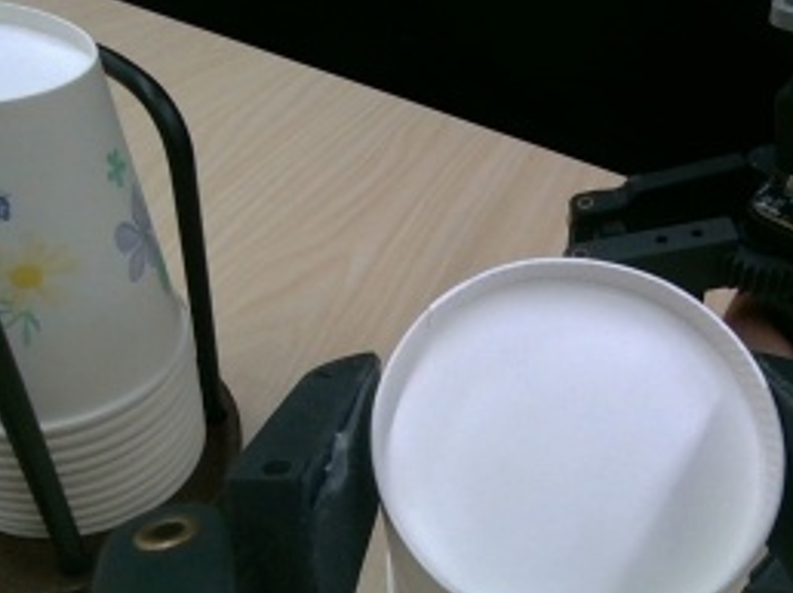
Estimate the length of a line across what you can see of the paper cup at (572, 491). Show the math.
Physical span ≈ 4.8 cm
Edges: (382, 491), (779, 491)
Span in pixels = 779 - 382 = 397 px
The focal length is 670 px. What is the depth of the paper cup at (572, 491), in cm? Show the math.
Distance from the camera = focal length × physical span / span in pixels = 670 × 4.8 / 397 = 8.1 cm
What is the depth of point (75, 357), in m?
0.159
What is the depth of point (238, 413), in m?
0.244
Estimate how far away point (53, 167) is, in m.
0.134
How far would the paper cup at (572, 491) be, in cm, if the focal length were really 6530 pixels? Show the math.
Distance from the camera = focal length × physical span / span in pixels = 6530 × 4.8 / 397 = 79.0 cm
